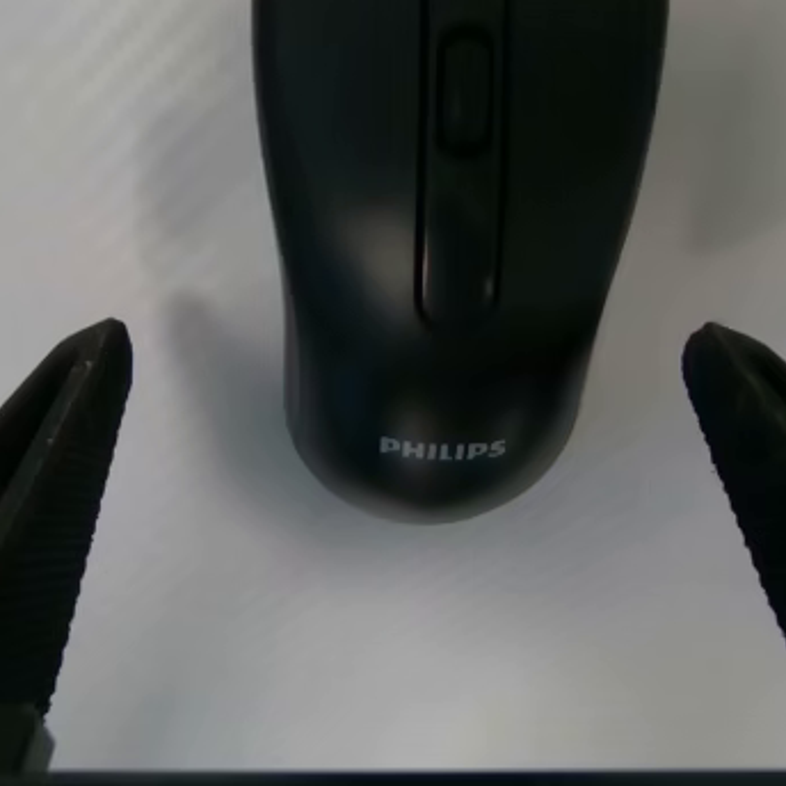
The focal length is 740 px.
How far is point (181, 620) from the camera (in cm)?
18.5
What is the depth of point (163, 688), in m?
0.20
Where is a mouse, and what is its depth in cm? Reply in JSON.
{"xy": [458, 76], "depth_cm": 9.8}
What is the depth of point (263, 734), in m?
0.20
